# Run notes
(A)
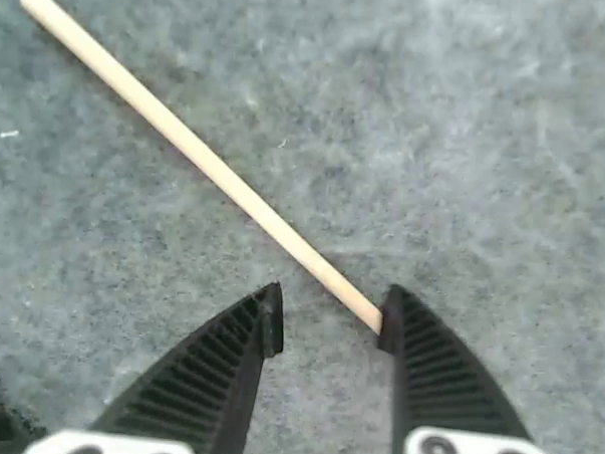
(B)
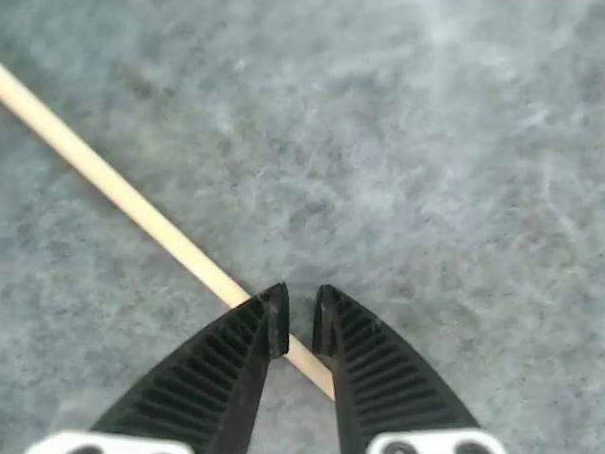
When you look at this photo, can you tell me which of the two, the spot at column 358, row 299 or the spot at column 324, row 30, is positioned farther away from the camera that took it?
the spot at column 358, row 299
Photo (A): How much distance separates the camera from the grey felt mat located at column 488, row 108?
4.7 in
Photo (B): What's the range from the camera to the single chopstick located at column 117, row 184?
4.4 in
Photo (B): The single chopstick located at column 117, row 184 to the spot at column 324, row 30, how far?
2.4 in
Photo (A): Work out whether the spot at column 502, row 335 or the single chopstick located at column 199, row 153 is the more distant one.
the spot at column 502, row 335
